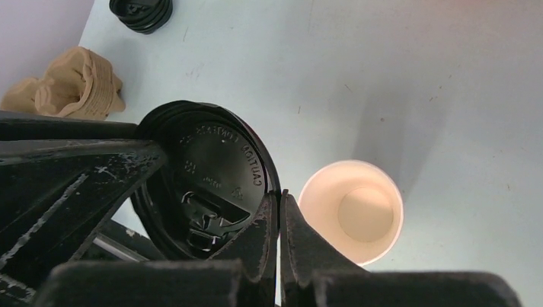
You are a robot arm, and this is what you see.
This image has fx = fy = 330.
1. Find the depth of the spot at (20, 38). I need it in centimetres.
Approximately 60.2 centimetres.
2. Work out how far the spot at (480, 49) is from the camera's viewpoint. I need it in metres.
Approximately 0.354 metres.
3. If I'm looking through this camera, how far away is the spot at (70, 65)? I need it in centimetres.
Approximately 51.4 centimetres.
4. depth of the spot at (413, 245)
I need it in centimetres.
Approximately 34.2 centimetres.
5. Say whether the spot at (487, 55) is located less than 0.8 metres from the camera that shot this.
Yep.
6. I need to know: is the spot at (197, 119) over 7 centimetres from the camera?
Yep.
